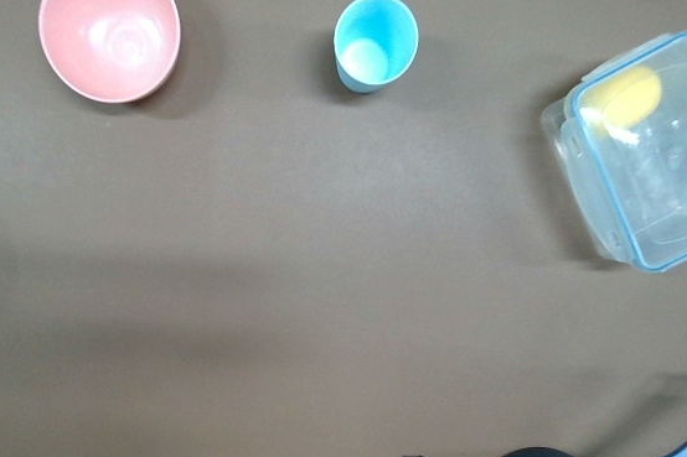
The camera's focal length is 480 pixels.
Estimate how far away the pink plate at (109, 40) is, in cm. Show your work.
Physical span ≈ 13.2 cm
Edge pixels: (42, 46), (179, 46)
Span in pixels = 179 − 42 = 137 px
Distance from the camera = focal length × physical span ÷ span in pixels = 480 × 13.2 ÷ 137 = 46.2 cm
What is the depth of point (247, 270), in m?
0.545
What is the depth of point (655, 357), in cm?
56.0
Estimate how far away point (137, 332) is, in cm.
55.9
